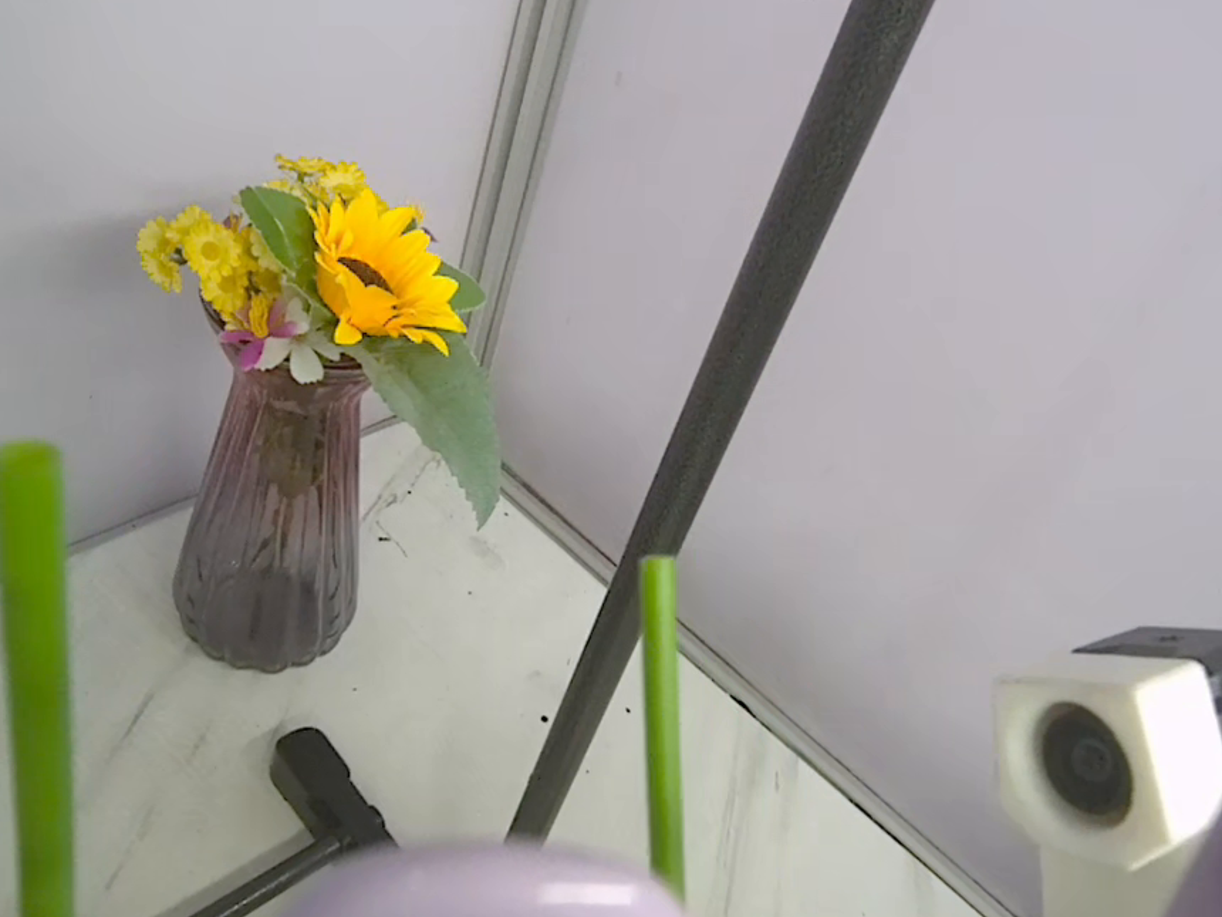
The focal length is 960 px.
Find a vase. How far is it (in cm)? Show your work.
Pixel: (270, 550)
Endpoints: (194, 511), (357, 519)
Size in the image = sqrt((357 - 194)**2 + (519 - 511)**2) = 163 px
Actual size ~ 8.7 cm
Depth = focal length * actual size / size in the image = 960 * 8.7 / 163 = 51.2 cm
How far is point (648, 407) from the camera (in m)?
0.730
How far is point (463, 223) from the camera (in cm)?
72.9
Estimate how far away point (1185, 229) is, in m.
0.491
